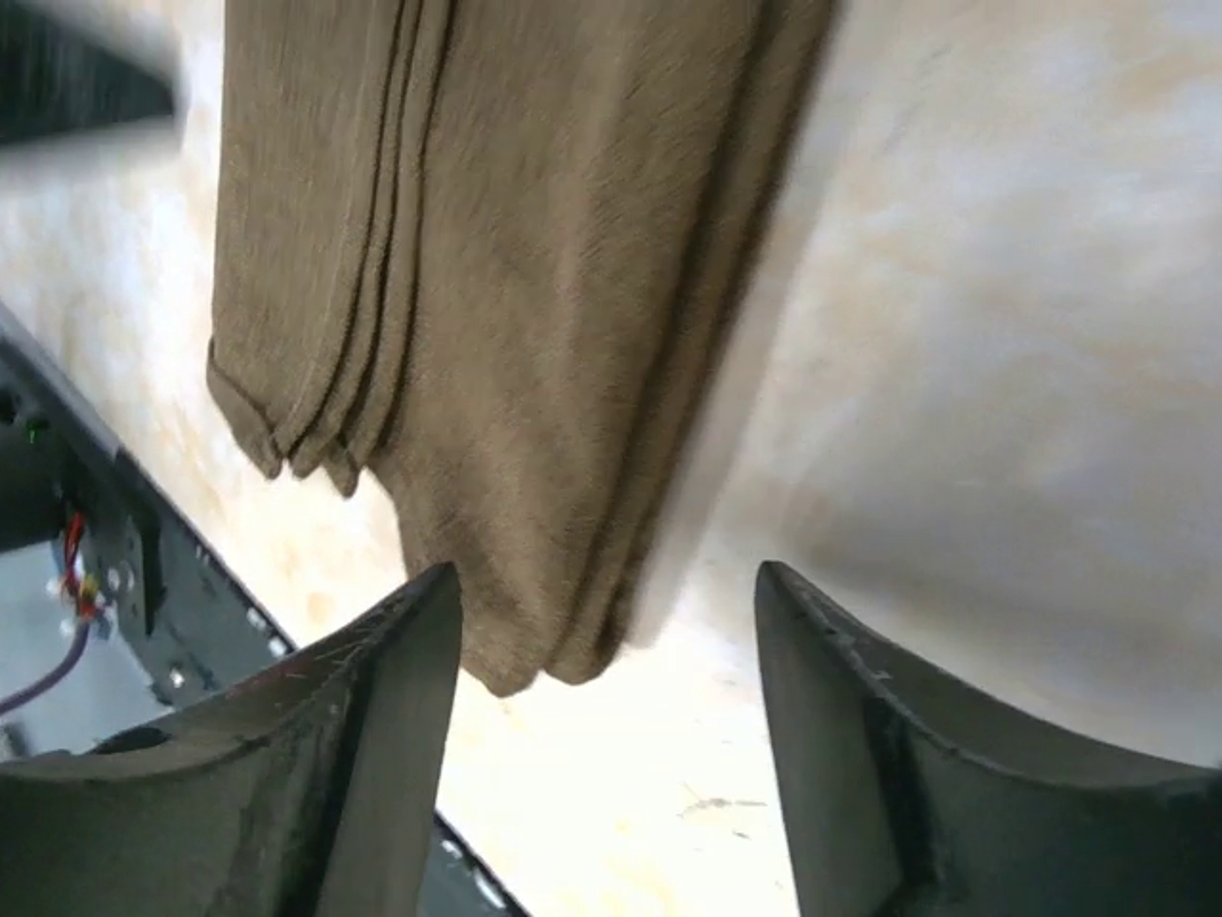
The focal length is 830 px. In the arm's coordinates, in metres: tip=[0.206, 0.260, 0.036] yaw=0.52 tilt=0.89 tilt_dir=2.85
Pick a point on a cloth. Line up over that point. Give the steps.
Cloth: at (503, 157)
Going straight down, the gripper lands at: (694, 539)
Gap right in the picture ≈ -0.045 m
Gap up in the picture ≈ 0.075 m
Picture right, in the arm's axes = (cos(yaw), sin(yaw)) = (cos(0.52), sin(0.52)) = (0.868, 0.497)
Picture up, in the arm's axes = (-sin(yaw), cos(yaw)) = (-0.497, 0.868)
Move = gap right · picture right + gap up · picture up = -0.045 · (0.868, 0.497) + 0.075 · (-0.497, 0.868) = (-0.076, 0.043) m
New position = tip + move = (0.206, 0.260) + (-0.076, 0.043) = (0.130, 0.303) m
Distance to move = √((-0.076)² + 0.043²) = 0.087 m
Lined up already (within 0.02 m)? 0.087 ≥ 0.02, so no
